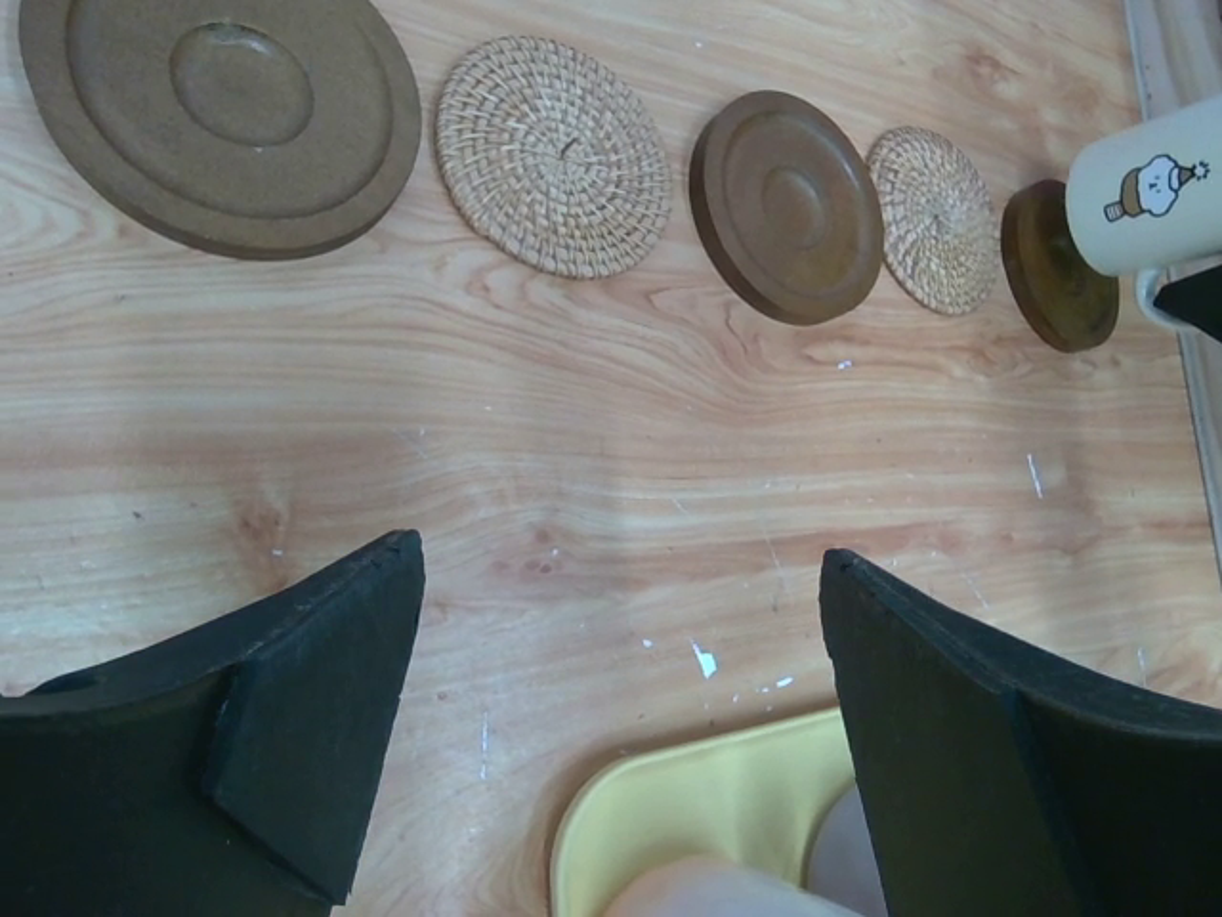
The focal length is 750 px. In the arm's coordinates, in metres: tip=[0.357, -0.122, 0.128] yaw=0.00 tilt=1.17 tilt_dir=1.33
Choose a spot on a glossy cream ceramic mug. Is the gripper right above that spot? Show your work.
Glossy cream ceramic mug: at (1142, 195)
Spot straight below the gripper: (449, 589)
Error right in the picture ~ 0.331 m
Error up in the picture ~ 0.218 m
Picture right, in the arm's axes = (cos(yaw), sin(yaw)) = (cos(0.00), sin(0.00)) = (1.000, 0.000)
Picture up, in the arm's axes = (-sin(yaw), cos(yaw)) = (0.000, 1.000)
Move = error right * picture right + error up * picture up = 0.331 * (1.000, 0.000) + 0.218 * (0.000, 1.000) = (0.331, 0.218) m
New position = tip + move = (0.357, -0.122) + (0.331, 0.218) = (0.688, 0.096) m
Length of the move = sqrt(0.331**2 + 0.218**2) = 0.396 m
Lined up (within 0.02 m)? 0.396 >= 0.02, so no
